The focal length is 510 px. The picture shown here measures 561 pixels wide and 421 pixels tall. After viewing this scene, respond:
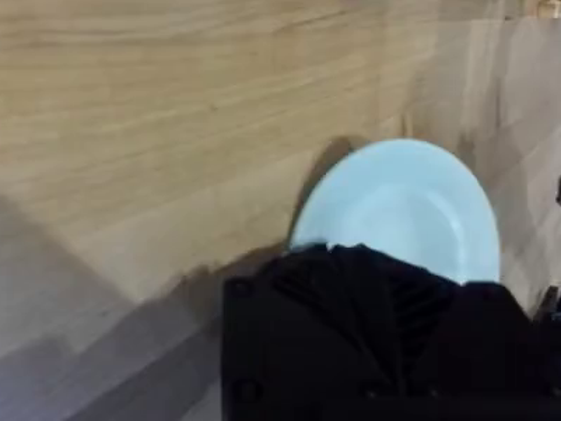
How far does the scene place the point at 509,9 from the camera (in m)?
0.454

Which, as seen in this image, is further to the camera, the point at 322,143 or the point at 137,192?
the point at 322,143

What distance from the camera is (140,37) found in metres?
0.135

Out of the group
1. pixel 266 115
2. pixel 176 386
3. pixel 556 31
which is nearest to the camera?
pixel 176 386

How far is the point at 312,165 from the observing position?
0.201 m

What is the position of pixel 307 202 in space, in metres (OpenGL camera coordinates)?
(0.010, 0.003, -0.205)

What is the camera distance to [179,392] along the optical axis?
16.1 centimetres

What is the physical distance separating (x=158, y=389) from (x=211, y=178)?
0.225ft

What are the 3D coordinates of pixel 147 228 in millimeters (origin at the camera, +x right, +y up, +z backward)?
(-38, -5, -143)

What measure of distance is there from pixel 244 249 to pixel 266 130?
0.144 feet

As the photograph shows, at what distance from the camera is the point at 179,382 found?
161mm

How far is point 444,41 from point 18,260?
296 mm

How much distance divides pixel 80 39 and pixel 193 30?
0.041m

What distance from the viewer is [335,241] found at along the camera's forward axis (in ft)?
0.667

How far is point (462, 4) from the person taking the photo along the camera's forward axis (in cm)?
35.2

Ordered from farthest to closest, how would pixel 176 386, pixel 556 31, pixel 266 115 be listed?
pixel 556 31 → pixel 266 115 → pixel 176 386

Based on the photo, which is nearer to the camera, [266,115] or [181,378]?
[181,378]

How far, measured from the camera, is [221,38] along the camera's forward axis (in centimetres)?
16.2

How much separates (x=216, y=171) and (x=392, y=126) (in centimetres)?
14.3

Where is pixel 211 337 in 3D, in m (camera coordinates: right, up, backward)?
(-0.024, -0.044, -0.172)

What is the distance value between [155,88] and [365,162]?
0.097 m

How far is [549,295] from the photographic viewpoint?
0.804 m

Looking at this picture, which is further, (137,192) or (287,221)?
(287,221)
